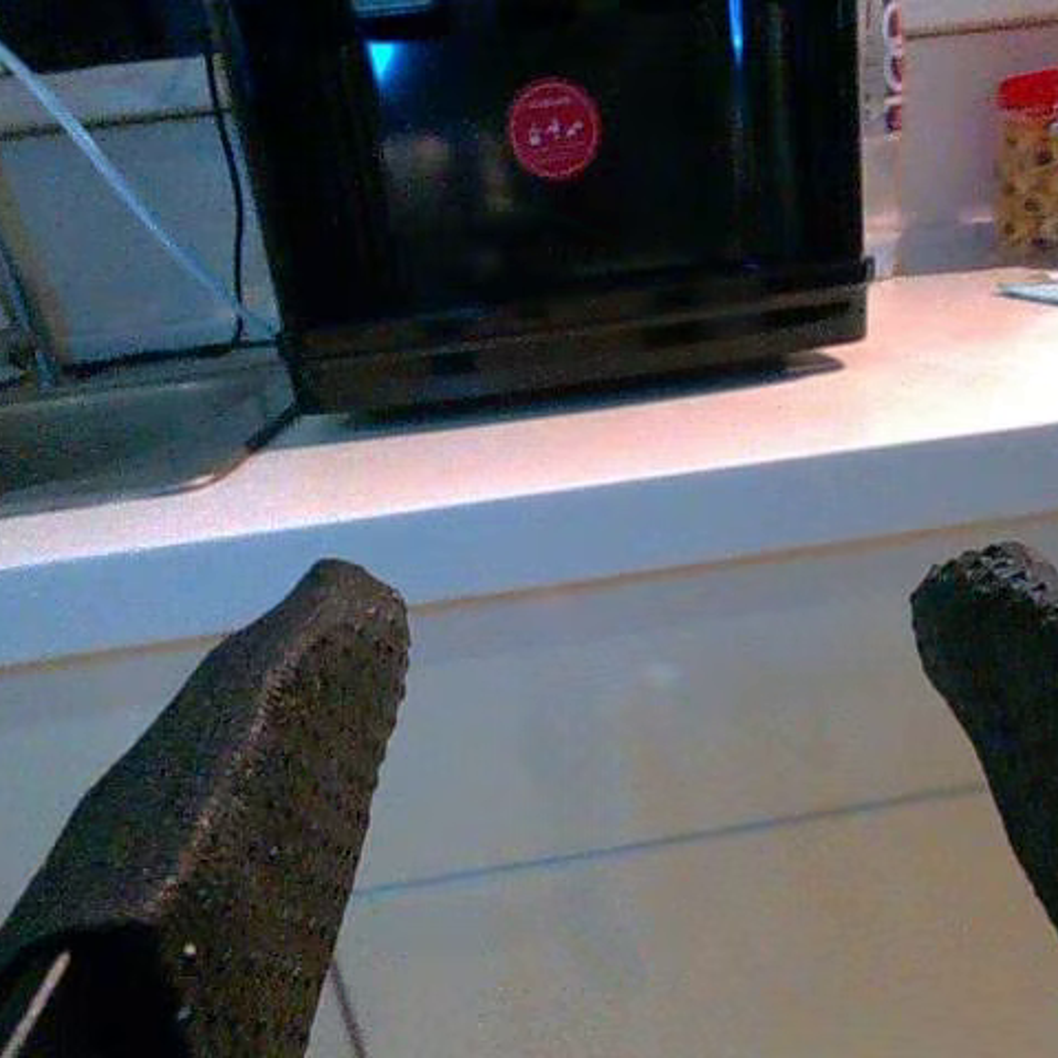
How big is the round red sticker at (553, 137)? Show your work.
Actual size ≈ 4.7 cm
Opposite edges: (553, 78), (553, 181)
Apparent size = 181 - 78 = 103 px
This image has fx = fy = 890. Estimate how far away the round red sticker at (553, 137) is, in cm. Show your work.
Depth = focal length · actual size / apparent size = 890 · 4.7 / 103 = 40.6 cm
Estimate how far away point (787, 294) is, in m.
0.425
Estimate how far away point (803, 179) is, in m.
0.440
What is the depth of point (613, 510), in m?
0.301
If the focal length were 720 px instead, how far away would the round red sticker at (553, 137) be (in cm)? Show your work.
Depth = focal length · actual size / apparent size = 720 · 4.7 / 103 = 32.9 cm
